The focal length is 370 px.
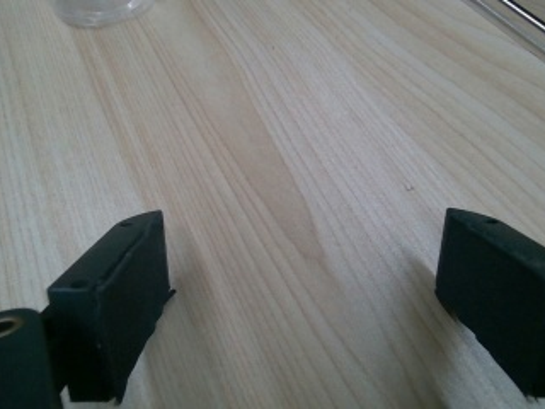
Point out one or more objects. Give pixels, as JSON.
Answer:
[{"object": "clear cup", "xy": [101, 9]}]

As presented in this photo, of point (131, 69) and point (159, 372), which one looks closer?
point (159, 372)

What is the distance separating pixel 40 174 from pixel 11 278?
3.6 centimetres

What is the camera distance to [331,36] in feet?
0.510

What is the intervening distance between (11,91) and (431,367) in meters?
0.170

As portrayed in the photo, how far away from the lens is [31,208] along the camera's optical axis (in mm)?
115

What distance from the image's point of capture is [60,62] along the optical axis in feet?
0.488

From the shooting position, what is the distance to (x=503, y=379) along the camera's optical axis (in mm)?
90

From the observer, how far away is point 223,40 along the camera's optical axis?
0.155m

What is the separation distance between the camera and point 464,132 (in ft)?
0.424

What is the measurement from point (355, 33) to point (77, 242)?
0.440ft

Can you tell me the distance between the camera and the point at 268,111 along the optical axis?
135mm

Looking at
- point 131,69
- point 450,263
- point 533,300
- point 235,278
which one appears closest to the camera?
point 533,300

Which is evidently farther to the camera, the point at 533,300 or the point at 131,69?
the point at 131,69

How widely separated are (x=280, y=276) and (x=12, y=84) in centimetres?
12.9

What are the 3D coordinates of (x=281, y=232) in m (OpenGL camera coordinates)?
(0.003, -0.008, -0.111)

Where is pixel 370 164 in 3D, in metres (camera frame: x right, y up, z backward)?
(0.032, 0.013, -0.123)

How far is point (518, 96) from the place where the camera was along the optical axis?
13.8 cm
